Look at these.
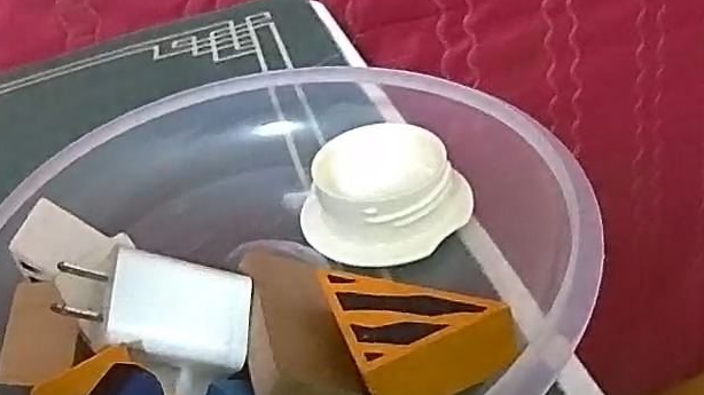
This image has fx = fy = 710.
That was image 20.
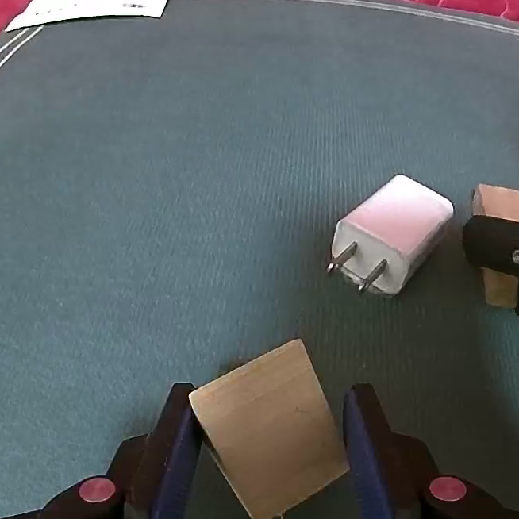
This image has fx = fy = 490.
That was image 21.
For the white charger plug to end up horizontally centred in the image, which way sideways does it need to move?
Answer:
Left
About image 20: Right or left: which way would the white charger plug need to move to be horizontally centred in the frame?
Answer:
Right
